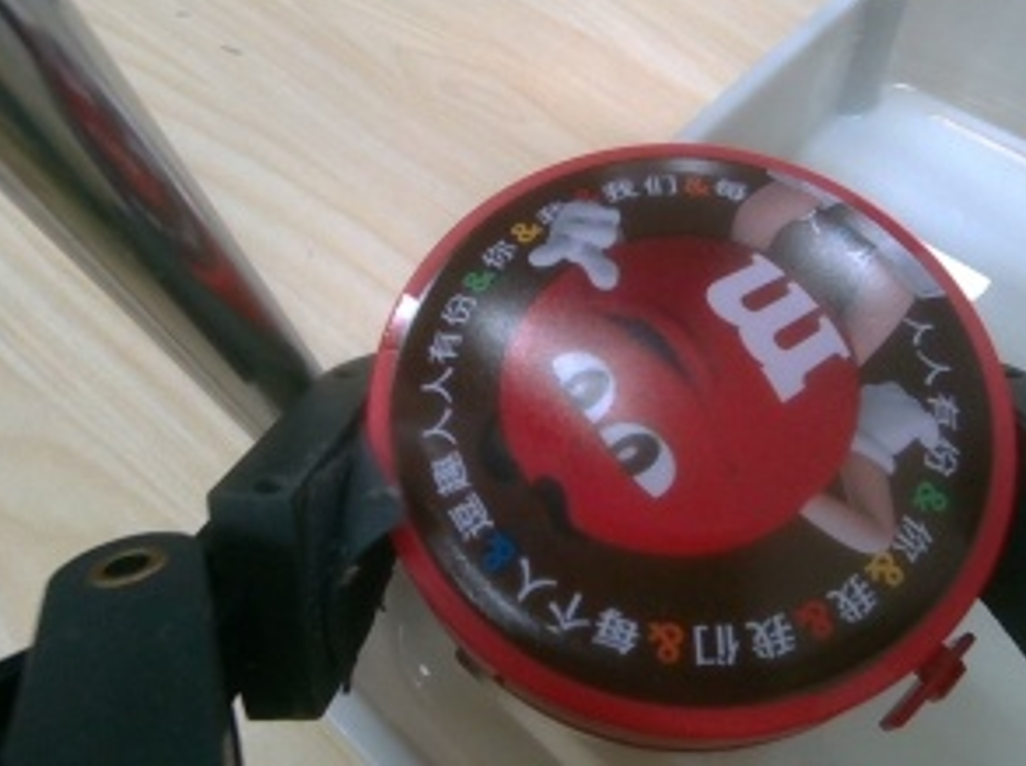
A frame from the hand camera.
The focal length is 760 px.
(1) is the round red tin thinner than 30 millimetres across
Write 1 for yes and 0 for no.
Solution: 0
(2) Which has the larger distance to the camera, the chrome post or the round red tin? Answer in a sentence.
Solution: The round red tin is further.
